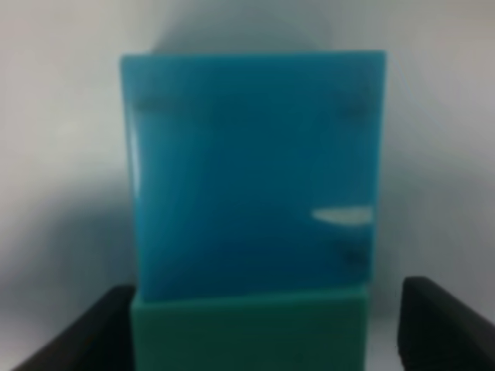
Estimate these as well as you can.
**Which of the teal-green cube near column 247, row 332 or the sky blue cube near column 251, row 174 leaves more empty space between itself and the top of the image?**
The teal-green cube.

**Rejecting the object shown lower in the frame, which of the teal-green cube near column 247, row 332 or the sky blue cube near column 251, row 174 would be chosen?**
The sky blue cube.

